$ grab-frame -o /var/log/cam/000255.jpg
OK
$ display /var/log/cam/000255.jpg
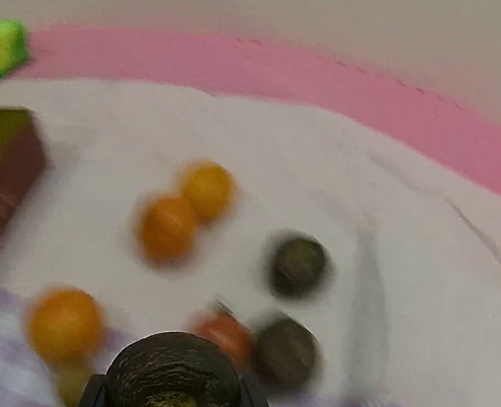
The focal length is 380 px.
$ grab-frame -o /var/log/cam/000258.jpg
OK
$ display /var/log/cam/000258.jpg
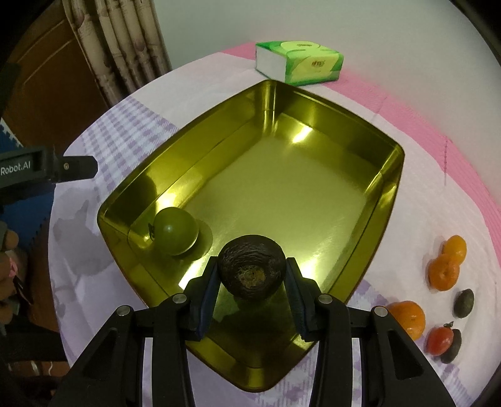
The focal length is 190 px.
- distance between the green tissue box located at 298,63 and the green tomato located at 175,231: 0.285 m
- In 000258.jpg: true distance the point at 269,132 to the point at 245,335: 0.202 m
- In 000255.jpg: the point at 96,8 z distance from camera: 0.441 m
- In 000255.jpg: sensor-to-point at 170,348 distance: 0.099 m
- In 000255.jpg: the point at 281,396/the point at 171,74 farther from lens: The point at 171,74
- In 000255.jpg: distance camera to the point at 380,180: 0.290 m
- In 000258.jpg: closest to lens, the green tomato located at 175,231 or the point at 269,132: The green tomato located at 175,231
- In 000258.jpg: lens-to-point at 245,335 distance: 0.122 m
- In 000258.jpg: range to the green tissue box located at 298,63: 0.220 m
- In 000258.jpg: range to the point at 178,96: 0.261 m
